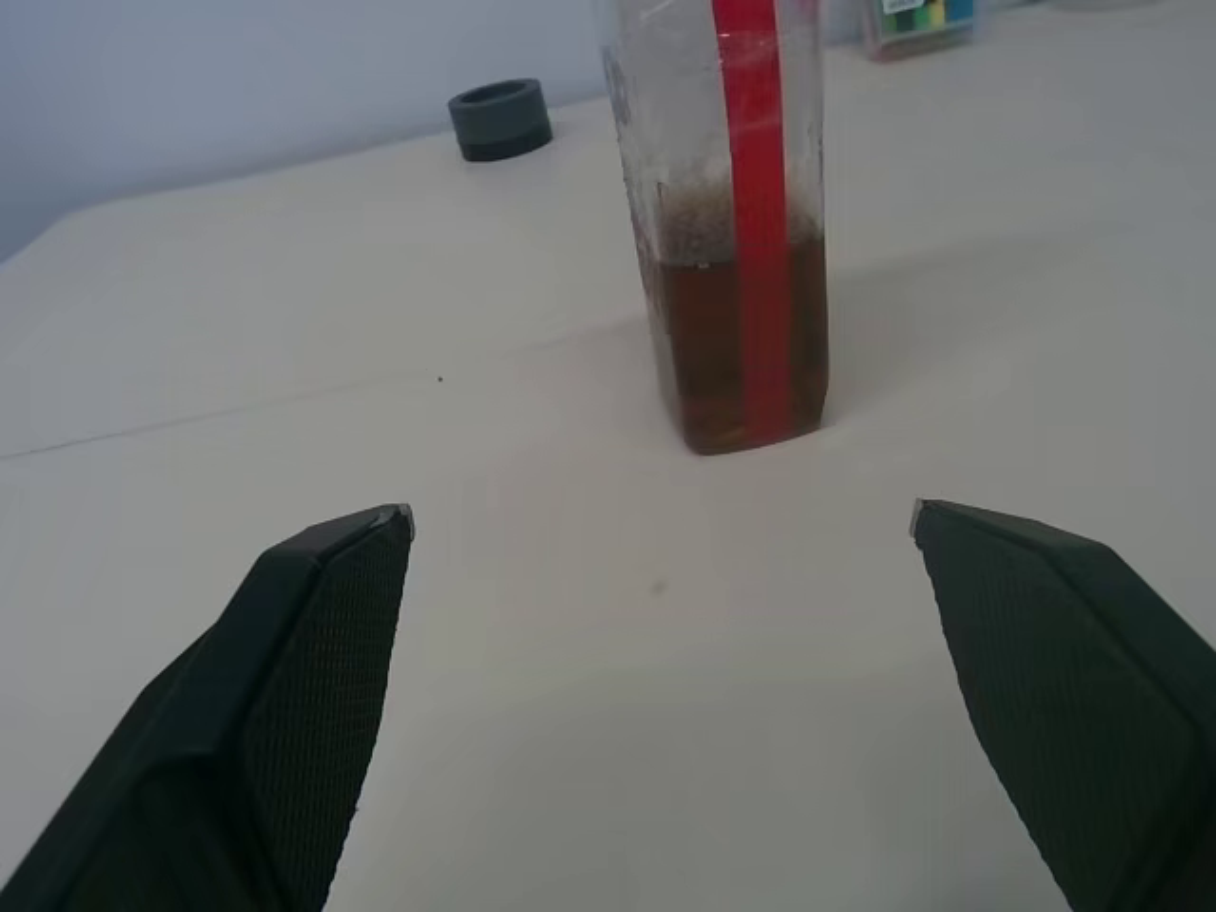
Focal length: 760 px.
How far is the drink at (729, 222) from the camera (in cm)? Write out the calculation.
Physical size ≈ 4.8 cm
Edge pixels: (632, 229), (826, 216)
Size in pixels = √((826 − 632)² + (229 − 216)²) = 194 px
Depth = focal length × physical size / size in pixels = 760 × 4.8 / 194 = 18.8 cm
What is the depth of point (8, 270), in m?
0.475
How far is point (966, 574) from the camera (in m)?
0.089
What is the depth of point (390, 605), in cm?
9.1
